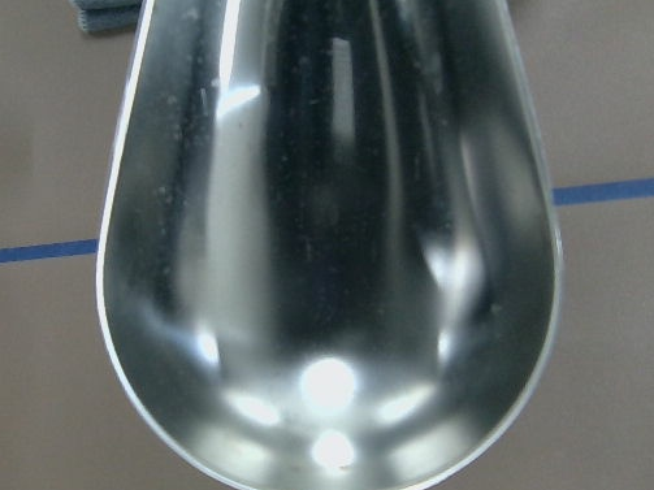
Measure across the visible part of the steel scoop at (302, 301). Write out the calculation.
Real size ≈ 11.3 cm
Opposite edges: (98, 301), (557, 301)
Size in pixels = 557 − 98 = 459 px
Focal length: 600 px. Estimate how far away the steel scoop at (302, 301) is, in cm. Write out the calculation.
Depth = focal length × real size / size in pixels = 600 × 11.3 / 459 = 14.8 cm
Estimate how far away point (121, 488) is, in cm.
37.3
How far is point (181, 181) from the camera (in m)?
0.160
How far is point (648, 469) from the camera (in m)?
0.307
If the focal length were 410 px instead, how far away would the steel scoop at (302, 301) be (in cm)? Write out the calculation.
Depth = focal length × real size / size in pixels = 410 × 11.3 / 459 = 10.1 cm
